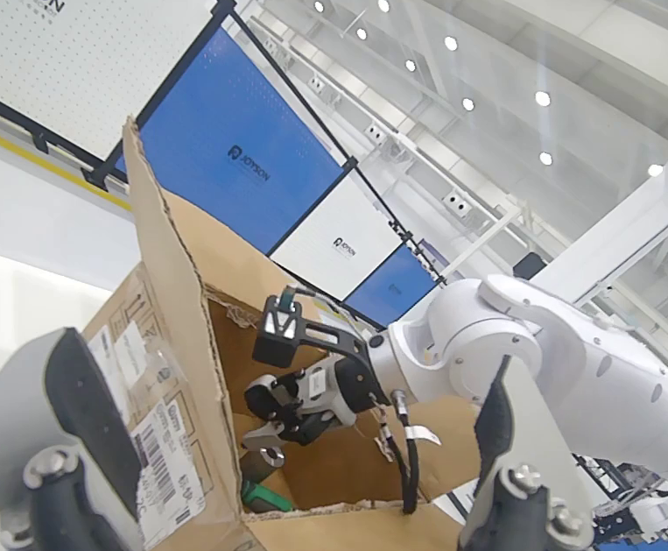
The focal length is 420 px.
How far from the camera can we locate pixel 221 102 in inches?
96.57

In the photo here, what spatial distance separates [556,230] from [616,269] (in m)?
1.203

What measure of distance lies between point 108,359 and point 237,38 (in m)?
2.394

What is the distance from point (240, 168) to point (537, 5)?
6.207m

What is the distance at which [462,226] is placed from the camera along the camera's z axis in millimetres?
7600

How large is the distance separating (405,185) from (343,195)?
4.545 metres

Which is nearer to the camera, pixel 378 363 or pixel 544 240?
pixel 378 363

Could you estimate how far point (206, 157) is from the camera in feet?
8.571

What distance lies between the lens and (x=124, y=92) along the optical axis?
7.001 feet

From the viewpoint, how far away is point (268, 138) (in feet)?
9.087

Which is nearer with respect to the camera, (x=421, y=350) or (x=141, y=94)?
(x=421, y=350)

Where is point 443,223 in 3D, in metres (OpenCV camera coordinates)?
(1.881, -0.866, 7.634)

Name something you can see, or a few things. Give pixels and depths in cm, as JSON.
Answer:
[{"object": "box", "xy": [179, 368], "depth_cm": 26.0}]

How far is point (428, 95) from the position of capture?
795.4 cm

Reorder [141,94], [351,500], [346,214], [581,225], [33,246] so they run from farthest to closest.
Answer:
[581,225]
[346,214]
[141,94]
[33,246]
[351,500]

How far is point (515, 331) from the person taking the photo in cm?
32.4

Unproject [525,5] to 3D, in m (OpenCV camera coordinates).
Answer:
(2.794, -3.947, 6.776)

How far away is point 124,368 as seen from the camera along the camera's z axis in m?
0.295
